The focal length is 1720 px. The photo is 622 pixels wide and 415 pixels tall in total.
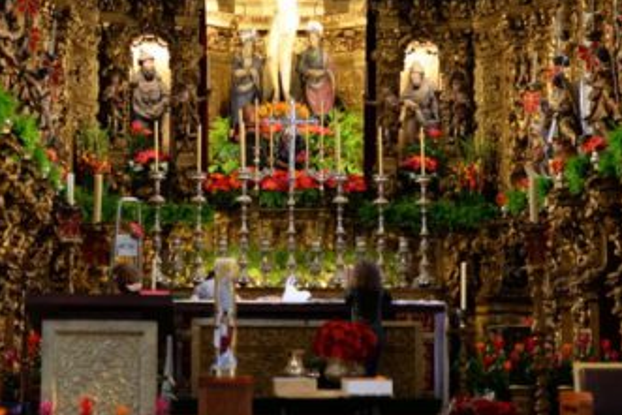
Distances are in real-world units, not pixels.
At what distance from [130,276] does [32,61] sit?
22.1 ft

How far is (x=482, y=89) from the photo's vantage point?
23.8m

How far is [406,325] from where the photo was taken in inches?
595

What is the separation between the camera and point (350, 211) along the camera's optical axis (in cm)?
2273

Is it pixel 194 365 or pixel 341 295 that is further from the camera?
pixel 341 295

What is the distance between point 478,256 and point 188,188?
3.92 metres

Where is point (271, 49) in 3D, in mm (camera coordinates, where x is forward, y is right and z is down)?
(23854, -548, -2194)

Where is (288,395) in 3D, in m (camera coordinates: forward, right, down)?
(11.63, -0.15, 1.26)

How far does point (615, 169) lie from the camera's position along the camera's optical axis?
17518 millimetres

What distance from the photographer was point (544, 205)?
20.6 metres

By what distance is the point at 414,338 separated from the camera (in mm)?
15101

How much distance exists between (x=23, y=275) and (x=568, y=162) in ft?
20.3

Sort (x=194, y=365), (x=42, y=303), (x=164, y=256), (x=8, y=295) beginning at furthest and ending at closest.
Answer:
1. (x=164, y=256)
2. (x=8, y=295)
3. (x=194, y=365)
4. (x=42, y=303)

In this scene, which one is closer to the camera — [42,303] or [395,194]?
[42,303]

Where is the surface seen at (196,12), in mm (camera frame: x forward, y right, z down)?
(23684, -1584, -2700)

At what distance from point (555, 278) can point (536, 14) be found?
3824 mm

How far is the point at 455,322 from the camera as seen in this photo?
21.5 metres

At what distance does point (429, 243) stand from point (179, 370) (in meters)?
7.43

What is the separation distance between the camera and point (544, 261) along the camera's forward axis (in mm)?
20898

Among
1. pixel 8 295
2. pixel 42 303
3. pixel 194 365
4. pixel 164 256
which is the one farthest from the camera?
pixel 164 256

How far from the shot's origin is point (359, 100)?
78.5 ft

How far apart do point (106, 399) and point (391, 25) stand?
14789 millimetres
